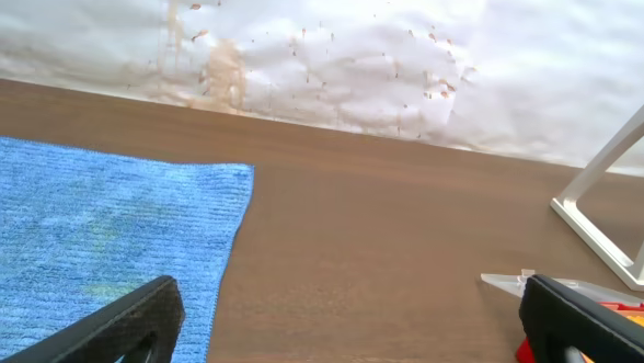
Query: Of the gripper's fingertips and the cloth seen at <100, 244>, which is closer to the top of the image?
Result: the cloth seen at <100, 244>
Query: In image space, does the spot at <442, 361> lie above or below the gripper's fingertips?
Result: below
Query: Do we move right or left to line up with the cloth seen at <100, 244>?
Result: left
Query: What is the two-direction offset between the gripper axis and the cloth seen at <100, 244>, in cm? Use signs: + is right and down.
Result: (-22.1, 12.2)
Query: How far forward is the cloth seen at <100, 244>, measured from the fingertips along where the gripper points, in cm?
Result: 15.9
